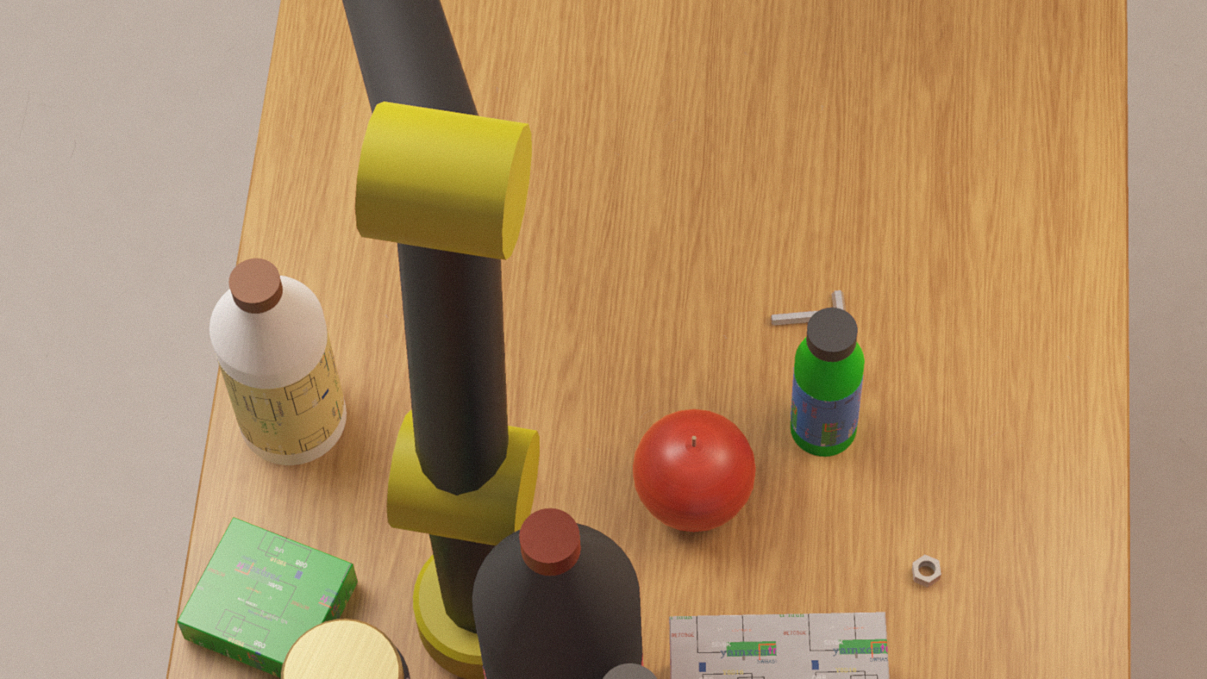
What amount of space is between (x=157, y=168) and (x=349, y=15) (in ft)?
3.91

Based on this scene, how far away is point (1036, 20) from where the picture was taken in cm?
190.4

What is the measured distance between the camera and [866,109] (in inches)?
73.76

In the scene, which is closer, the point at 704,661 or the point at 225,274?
the point at 704,661

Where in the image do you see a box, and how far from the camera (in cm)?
(264, 595), 168.6 cm

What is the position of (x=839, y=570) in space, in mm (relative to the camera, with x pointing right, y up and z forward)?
(145, -142, 1714)

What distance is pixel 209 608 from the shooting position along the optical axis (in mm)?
1683

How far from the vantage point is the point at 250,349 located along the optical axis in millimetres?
1644

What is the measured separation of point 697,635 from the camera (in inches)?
63.57

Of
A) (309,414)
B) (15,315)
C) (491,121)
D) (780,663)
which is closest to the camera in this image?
(491,121)

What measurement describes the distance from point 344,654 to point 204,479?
0.23 metres

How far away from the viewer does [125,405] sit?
8.250ft

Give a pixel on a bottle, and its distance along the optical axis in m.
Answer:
(827,384), 1.669 m

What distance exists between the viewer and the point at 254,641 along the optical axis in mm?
1672

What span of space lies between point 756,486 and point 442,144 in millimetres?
504

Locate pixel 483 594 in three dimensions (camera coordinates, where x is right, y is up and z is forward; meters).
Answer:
(-0.062, -0.132, 1.448)

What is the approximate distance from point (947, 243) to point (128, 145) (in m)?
1.07

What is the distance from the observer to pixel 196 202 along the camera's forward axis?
2615mm

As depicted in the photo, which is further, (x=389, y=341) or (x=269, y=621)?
(x=389, y=341)
